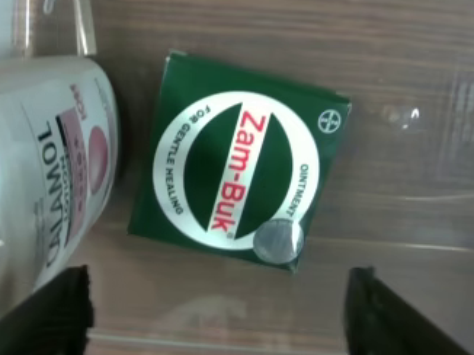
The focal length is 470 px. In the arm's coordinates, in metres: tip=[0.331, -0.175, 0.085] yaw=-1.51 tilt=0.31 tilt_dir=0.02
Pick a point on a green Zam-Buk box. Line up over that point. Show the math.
Green Zam-Buk box: pixel (250, 125)
Going straight down, the gripper lands at: (215, 193)
Offset right in the picture ~ 0.012 m
Offset up in the picture ~ 0.024 m
Picture right, in the arm's axes = (cos(yaw), sin(yaw)) = (cos(-1.51), sin(-1.51)) = (0.061, -0.998)
Picture up, in the arm's axes = (-sin(yaw), cos(yaw)) = (0.998, 0.061)
Move = offset right * picture right + offset up * picture up = 0.012 * (0.061, -0.998) + 0.024 * (0.998, 0.061) = (0.025, -0.011) m
Target = tip + move = (0.331, -0.175) + (0.025, -0.011) = (0.356, -0.186) m
Distance to move = sqrt(0.025**2 + (-0.011)**2) = 0.027 m
Lined up before the move (within 0.02 m)? 0.027 >= 0.02, so no
